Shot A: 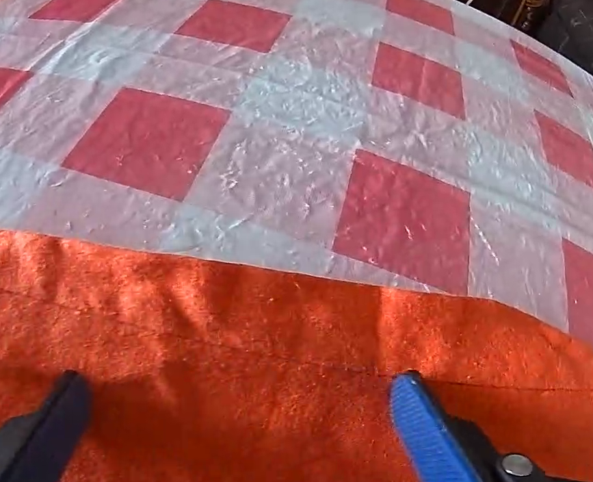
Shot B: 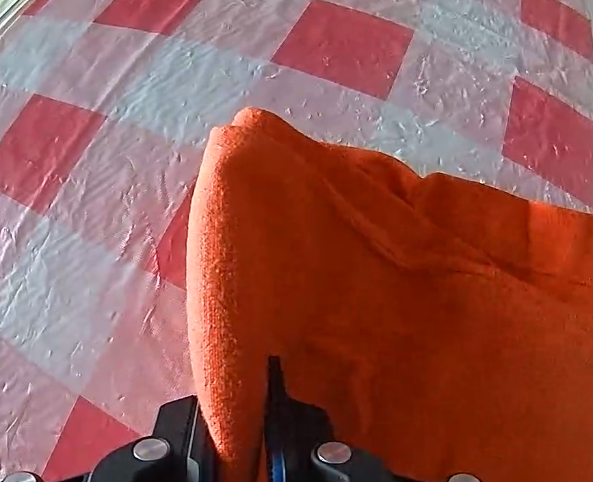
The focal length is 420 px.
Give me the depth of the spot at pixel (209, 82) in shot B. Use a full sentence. The estimated depth of the spot at pixel (209, 82) in shot B from the camera is 186 millimetres.
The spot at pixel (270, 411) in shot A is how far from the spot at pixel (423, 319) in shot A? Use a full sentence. The direct distance between the spot at pixel (423, 319) in shot A and the spot at pixel (270, 411) in shot A works out to 52 millimetres.
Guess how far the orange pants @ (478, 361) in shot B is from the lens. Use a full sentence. The camera's distance to the orange pants @ (478, 361) in shot B comes out to 129 millimetres.
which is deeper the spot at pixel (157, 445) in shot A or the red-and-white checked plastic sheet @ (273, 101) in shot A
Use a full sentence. From the camera's viewpoint, the farther of the spot at pixel (157, 445) in shot A and the red-and-white checked plastic sheet @ (273, 101) in shot A is the red-and-white checked plastic sheet @ (273, 101) in shot A.
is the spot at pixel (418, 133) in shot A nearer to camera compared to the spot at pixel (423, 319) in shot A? No.
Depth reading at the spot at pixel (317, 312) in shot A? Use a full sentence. The distance from the camera to the spot at pixel (317, 312) in shot A is 120 millimetres.
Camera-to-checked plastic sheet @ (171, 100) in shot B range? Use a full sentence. Seen from the camera, the checked plastic sheet @ (171, 100) in shot B lies at a depth of 183 millimetres.
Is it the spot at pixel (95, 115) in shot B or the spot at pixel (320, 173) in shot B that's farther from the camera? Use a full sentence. Of the spot at pixel (95, 115) in shot B and the spot at pixel (320, 173) in shot B, the one sitting further away is the spot at pixel (95, 115) in shot B.
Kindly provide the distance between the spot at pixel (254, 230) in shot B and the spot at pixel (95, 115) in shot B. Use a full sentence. A string stretched from the spot at pixel (254, 230) in shot B to the spot at pixel (95, 115) in shot B would measure 120 millimetres.
